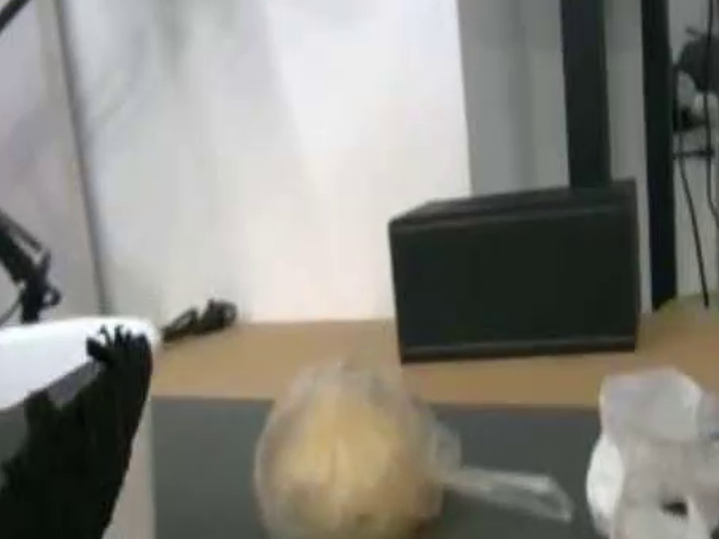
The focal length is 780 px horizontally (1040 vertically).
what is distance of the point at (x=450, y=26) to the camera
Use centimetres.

77 centimetres

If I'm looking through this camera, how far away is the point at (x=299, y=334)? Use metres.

0.85 metres

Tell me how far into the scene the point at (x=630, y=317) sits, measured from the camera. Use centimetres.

59 centimetres

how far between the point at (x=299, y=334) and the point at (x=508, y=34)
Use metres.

0.34 metres

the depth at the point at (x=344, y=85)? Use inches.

33 inches

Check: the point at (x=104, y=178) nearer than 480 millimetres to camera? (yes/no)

no

